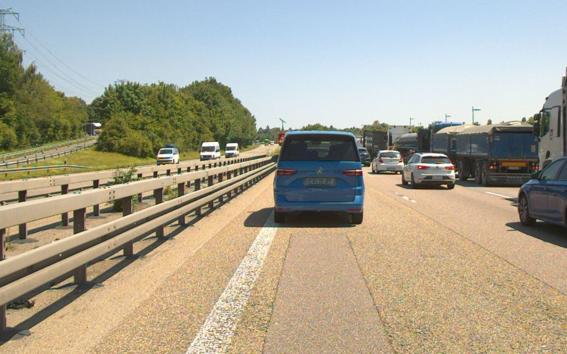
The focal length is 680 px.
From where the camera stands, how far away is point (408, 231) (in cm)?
1283

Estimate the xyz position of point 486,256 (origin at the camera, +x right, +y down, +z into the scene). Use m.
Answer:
(2.97, 1.11, 9.82)

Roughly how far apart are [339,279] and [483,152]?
24.1 m

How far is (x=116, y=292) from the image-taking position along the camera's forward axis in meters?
7.39

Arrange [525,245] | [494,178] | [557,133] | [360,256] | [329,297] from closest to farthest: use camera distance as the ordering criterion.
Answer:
[329,297] → [360,256] → [525,245] → [557,133] → [494,178]

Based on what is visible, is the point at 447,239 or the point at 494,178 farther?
the point at 494,178

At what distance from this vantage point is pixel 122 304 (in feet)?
22.4

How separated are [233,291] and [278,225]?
641 centimetres

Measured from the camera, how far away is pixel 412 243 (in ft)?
36.8

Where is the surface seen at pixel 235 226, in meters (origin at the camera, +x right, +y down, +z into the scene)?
(-0.93, 0.93, 13.39)

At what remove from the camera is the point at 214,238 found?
11.7m

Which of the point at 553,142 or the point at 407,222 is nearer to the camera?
the point at 407,222

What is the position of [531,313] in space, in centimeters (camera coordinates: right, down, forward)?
(235, 124, 640)

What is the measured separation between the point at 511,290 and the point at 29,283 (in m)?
4.97

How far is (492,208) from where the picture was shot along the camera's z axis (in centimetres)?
1793

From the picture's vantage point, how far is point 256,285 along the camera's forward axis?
7.72m

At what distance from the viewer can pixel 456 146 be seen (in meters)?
38.6

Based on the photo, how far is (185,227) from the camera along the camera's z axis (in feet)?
43.9

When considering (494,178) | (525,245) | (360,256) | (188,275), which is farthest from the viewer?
(494,178)

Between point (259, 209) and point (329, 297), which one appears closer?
point (329, 297)

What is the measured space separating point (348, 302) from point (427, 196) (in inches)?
627

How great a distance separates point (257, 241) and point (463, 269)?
3879mm

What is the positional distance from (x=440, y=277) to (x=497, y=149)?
75.6 feet
